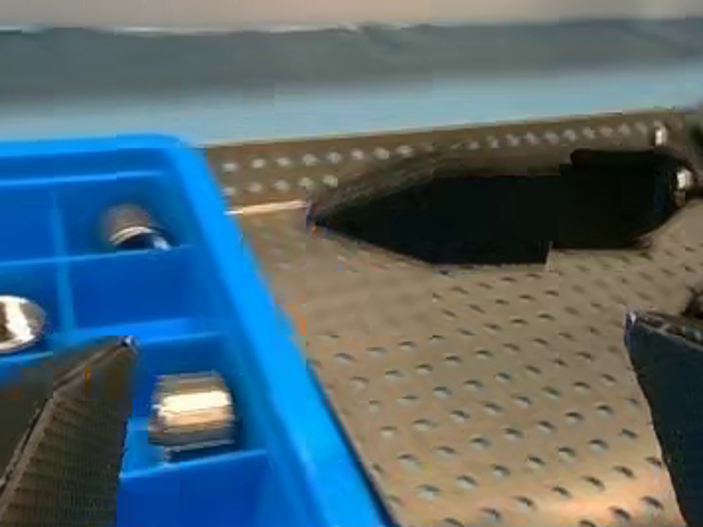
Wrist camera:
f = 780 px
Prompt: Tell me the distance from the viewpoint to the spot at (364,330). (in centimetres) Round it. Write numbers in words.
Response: Thirty-three centimetres

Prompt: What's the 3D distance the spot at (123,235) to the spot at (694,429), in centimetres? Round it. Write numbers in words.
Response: Twenty-six centimetres

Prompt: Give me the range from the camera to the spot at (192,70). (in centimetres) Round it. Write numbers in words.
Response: Fifty-six centimetres

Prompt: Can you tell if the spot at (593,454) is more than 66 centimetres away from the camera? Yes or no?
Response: No

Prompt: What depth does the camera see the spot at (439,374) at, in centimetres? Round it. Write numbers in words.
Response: Thirty-two centimetres

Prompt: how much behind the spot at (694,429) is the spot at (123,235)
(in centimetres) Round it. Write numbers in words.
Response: Twenty-two centimetres

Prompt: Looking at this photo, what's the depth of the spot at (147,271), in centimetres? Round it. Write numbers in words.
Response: Thirty centimetres

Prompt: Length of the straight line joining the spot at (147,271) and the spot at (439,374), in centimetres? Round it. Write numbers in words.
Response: Twelve centimetres

